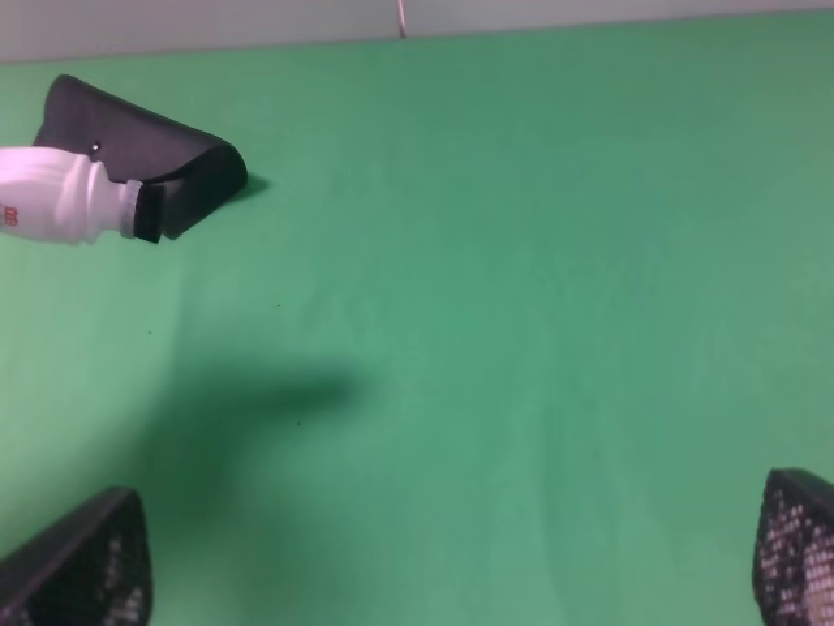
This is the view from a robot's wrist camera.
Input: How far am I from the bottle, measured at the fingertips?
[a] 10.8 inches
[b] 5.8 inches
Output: [a] 10.8 inches
